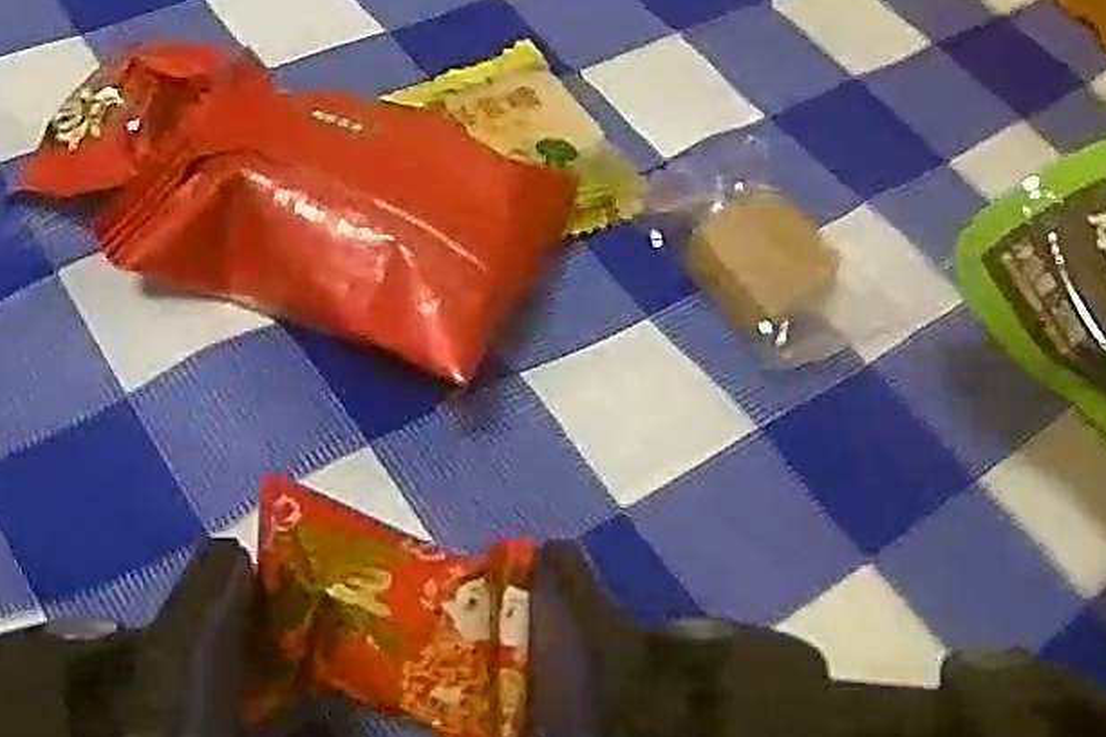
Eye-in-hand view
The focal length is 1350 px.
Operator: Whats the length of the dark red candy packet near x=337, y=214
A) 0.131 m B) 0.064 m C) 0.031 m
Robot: B)
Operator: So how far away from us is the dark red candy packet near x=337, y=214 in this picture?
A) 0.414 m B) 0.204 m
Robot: B)
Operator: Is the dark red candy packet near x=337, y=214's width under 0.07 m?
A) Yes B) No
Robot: A)
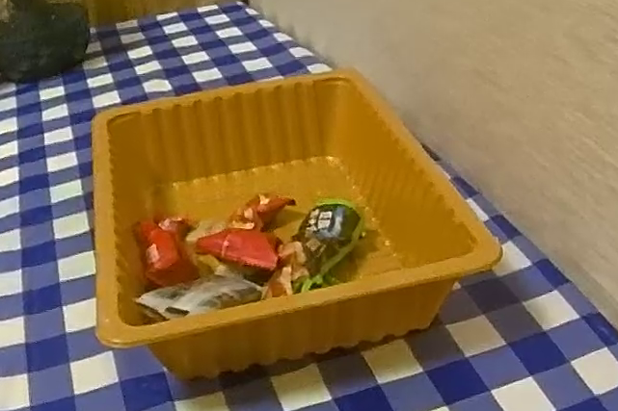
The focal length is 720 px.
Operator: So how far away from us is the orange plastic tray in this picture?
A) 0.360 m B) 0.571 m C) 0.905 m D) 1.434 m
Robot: B)
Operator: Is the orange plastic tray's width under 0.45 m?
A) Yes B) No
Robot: A)
